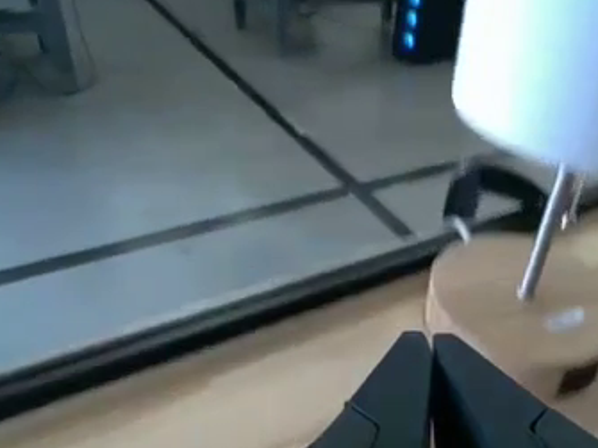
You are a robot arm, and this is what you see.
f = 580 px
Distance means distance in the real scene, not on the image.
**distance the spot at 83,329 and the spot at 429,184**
1.4 meters

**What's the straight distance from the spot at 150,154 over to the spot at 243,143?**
0.4 meters

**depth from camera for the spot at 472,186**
0.5 meters

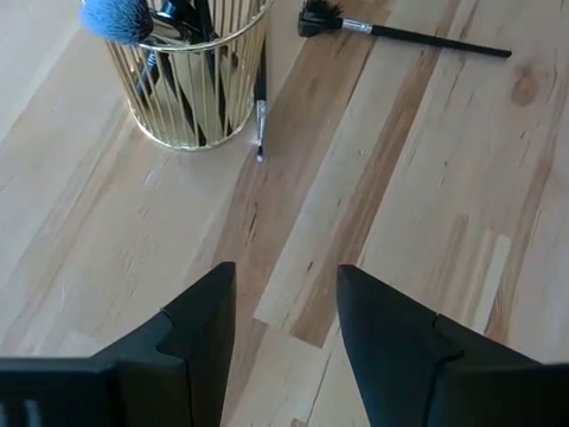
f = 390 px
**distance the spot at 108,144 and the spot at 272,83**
0.1 meters

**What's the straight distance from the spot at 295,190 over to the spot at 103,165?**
0.1 meters

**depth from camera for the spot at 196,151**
0.2 meters

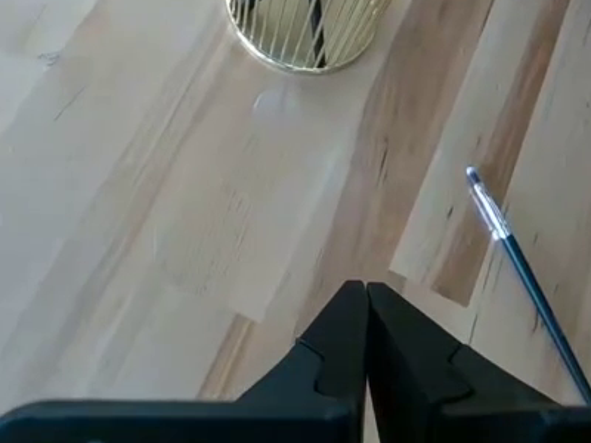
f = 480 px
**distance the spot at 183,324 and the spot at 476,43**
0.2 meters

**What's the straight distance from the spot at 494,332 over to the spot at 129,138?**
0.2 meters

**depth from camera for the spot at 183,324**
0.2 meters

